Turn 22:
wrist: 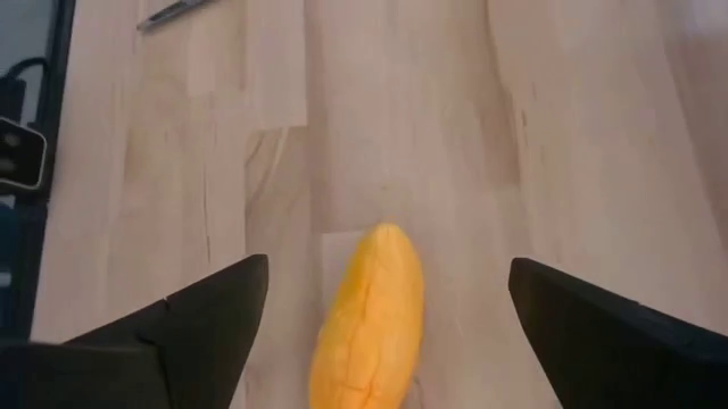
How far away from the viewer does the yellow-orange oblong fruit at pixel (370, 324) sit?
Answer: 17.9 centimetres
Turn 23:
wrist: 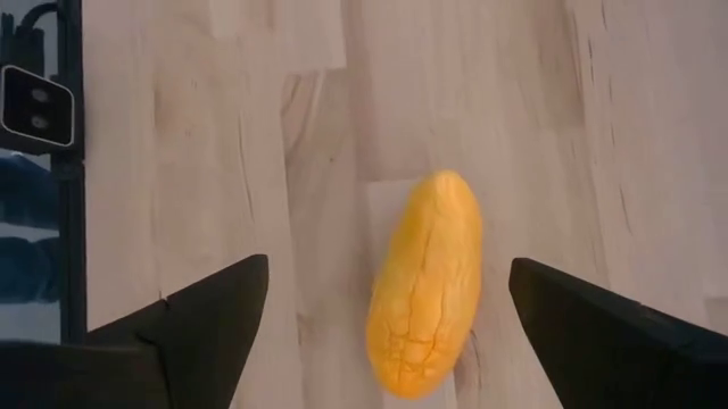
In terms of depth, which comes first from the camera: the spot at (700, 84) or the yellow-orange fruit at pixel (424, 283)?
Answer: the yellow-orange fruit at pixel (424, 283)
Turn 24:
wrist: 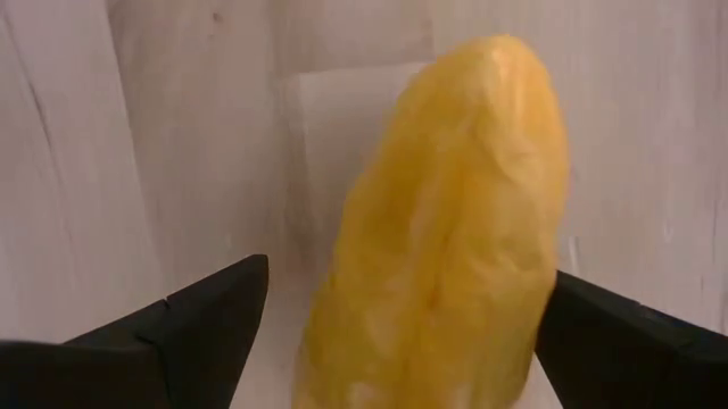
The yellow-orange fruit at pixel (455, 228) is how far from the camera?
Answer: 7.0 centimetres
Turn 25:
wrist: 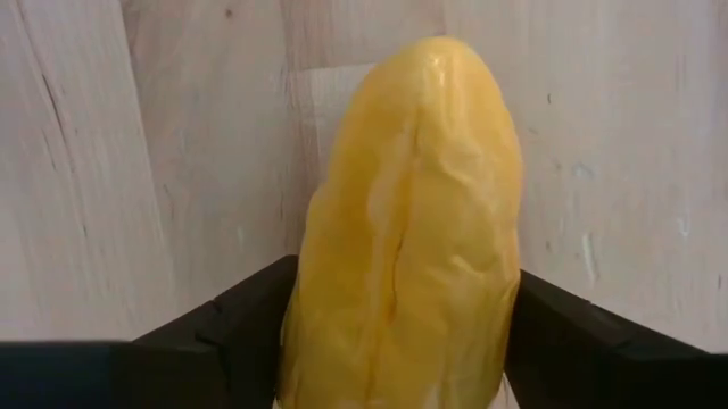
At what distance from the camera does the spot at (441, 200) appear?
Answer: 6.8 centimetres
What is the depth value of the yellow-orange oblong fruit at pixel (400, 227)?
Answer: 6.9 centimetres
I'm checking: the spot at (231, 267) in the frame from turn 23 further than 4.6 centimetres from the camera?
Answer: yep
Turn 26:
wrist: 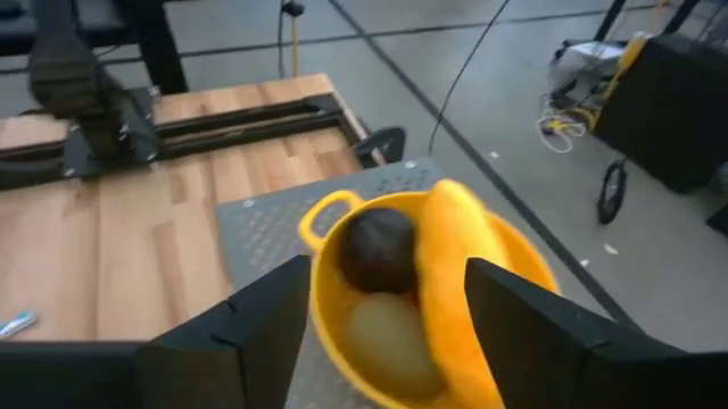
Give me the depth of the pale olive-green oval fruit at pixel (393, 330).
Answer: 20.8 centimetres
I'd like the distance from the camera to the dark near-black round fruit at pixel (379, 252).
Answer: 22.3 centimetres
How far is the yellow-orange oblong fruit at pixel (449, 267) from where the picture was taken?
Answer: 18.5 centimetres
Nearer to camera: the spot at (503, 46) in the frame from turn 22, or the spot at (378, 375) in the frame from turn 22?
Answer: the spot at (378, 375) in the frame from turn 22
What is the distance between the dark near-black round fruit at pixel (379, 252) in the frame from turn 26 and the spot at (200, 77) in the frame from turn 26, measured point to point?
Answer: 250.2 centimetres
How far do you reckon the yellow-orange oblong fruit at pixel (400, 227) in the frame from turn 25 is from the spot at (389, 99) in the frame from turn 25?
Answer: 2.5 centimetres
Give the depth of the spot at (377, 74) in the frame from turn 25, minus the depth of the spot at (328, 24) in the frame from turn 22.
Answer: -20.5 centimetres
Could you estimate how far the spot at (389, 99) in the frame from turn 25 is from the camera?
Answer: 7.2 centimetres
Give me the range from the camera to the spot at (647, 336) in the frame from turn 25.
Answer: 6.2 centimetres
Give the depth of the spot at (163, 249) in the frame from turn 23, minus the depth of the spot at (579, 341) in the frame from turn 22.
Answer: 17.2 centimetres
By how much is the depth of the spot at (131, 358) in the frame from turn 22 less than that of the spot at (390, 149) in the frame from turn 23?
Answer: 18.1 centimetres
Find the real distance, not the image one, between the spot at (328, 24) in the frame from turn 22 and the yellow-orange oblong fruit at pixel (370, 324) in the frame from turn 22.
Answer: 22.6 centimetres
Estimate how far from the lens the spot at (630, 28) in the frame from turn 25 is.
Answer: 10.5 centimetres
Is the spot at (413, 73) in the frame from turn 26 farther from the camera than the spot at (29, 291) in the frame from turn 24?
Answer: yep
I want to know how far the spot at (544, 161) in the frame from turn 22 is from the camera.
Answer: 24.2 centimetres
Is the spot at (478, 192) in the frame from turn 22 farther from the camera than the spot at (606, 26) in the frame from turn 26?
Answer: nope
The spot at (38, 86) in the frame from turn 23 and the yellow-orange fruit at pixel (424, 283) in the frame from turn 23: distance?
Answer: 27.0 centimetres
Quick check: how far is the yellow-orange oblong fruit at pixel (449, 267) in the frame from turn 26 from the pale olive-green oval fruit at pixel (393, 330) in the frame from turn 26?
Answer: 5.3 centimetres
